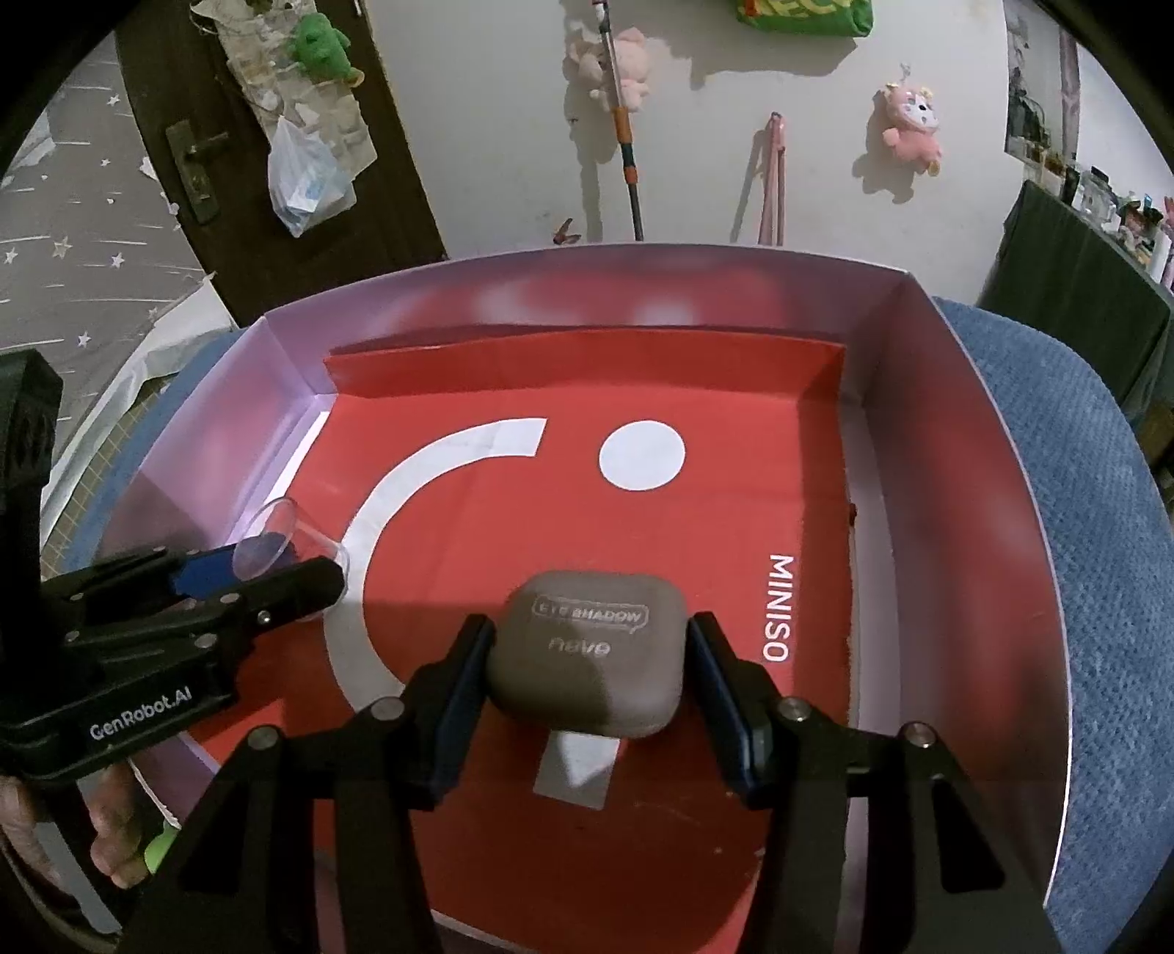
If the photo were mistakenly rotated 180 degrees and then flipped left-to-right, which side of centre would the box at pixel x=954, y=456 be on, left or right?
Answer: Right
To slide the box at pixel x=954, y=456 toward the centre of the photo, which side of it should you push on, right or left?
Answer: Right
